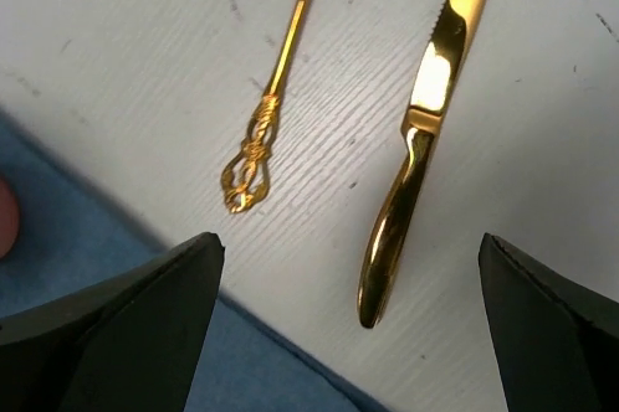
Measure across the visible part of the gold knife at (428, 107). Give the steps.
True span ≈ 1.7 cm
Edges: (410, 102), (443, 112)
Apparent span = √((443 − 410)² + (112 − 102)²) = 34 px
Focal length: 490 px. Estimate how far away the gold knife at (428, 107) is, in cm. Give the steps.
Depth = focal length × true span / apparent span = 490 × 1.7 / 34 = 24.5 cm
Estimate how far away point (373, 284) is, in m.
0.250
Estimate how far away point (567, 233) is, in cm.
23.8
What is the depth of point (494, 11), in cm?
22.9
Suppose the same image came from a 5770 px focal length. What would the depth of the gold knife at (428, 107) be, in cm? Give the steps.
Depth = focal length × true span / apparent span = 5770 × 1.7 / 34 = 288.5 cm
